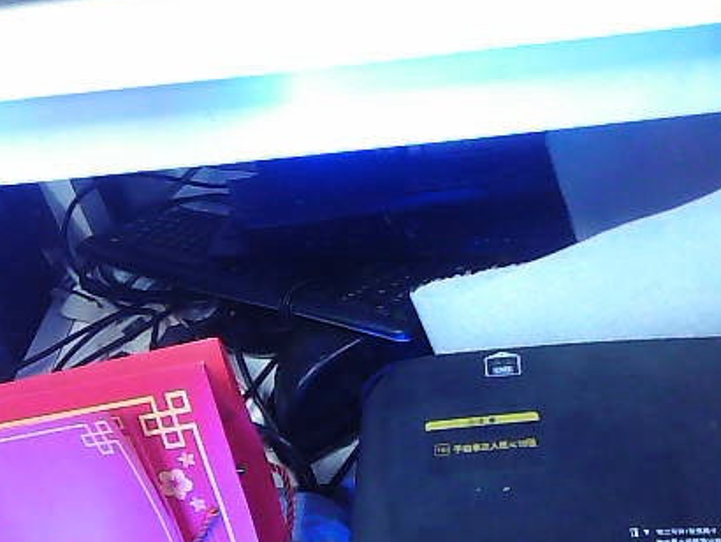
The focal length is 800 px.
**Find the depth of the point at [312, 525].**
Around 22.4 inches.

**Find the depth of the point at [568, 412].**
Around 17.8 inches.

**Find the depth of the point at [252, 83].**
Around 16.4 inches.

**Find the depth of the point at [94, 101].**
Around 16.9 inches.

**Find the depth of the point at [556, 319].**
Around 20.1 inches.

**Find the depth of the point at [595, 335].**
Around 20.0 inches.

